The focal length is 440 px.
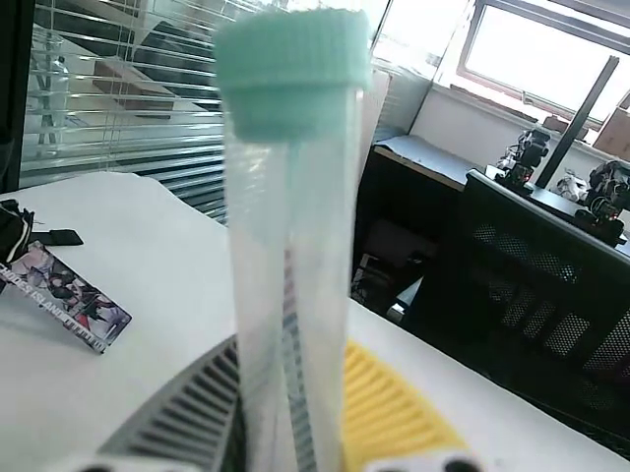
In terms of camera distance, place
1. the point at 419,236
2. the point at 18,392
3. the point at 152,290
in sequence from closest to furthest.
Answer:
the point at 18,392, the point at 152,290, the point at 419,236

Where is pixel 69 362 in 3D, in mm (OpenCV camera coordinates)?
(-197, 102, 357)

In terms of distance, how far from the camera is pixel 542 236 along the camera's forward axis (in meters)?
0.549

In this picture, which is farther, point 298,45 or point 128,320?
point 128,320

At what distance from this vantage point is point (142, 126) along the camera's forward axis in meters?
0.712

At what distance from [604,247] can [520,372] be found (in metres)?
0.239

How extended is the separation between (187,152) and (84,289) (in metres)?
0.486

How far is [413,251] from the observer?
1693 mm

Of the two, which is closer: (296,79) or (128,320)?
(296,79)

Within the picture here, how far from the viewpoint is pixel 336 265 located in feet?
0.381

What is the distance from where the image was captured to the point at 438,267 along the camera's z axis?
2.207ft

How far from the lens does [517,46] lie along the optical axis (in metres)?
1.909

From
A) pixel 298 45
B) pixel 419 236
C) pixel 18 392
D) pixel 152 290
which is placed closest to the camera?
pixel 298 45

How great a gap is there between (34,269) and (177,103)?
18.08 inches

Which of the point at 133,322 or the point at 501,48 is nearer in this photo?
the point at 133,322

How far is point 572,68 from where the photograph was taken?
1.848 meters

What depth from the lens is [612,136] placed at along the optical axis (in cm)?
177.5

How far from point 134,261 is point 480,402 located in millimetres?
413

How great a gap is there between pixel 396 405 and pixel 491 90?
2.122 meters

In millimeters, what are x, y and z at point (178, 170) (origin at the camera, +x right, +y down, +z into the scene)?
(-256, -121, 831)

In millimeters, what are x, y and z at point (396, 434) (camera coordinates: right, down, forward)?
(23, 56, 126)

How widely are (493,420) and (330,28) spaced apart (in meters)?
0.477

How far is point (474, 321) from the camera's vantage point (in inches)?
26.46
